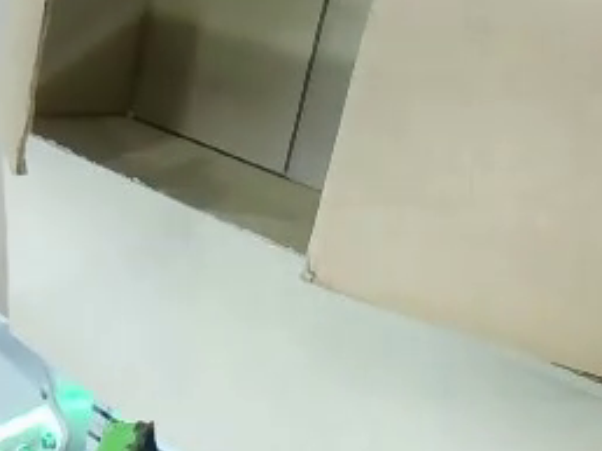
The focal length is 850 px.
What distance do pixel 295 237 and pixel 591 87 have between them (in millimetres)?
150

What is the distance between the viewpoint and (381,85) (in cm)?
25.1

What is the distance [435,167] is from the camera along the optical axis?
0.251 metres

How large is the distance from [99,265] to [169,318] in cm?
5.2

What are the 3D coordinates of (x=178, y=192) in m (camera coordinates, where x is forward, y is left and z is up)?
(0.372, 0.054, 0.014)

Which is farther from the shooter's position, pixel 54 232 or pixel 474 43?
pixel 54 232

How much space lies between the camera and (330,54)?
1.375 ft

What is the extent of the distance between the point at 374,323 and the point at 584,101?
0.393ft

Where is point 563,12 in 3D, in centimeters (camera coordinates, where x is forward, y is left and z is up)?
(22.9, -7.5, 6.1)

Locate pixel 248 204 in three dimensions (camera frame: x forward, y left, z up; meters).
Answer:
(0.379, 0.024, 0.009)

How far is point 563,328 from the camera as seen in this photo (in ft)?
0.822

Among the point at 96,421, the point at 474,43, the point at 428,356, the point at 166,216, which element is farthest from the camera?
the point at 96,421

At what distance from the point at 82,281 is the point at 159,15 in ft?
0.546

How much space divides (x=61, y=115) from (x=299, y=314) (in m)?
0.215

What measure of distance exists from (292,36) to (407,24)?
19.4 cm

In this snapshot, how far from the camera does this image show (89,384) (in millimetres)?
440

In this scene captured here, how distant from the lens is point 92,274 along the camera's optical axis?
41.4 cm

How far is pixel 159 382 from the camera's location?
400 millimetres

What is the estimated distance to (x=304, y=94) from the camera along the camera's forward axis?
43.2cm

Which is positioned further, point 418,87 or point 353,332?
point 353,332

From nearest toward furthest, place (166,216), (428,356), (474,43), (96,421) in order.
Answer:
(474,43), (428,356), (166,216), (96,421)

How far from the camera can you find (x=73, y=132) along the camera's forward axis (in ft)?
1.455

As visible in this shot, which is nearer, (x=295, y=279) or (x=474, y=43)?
(x=474, y=43)
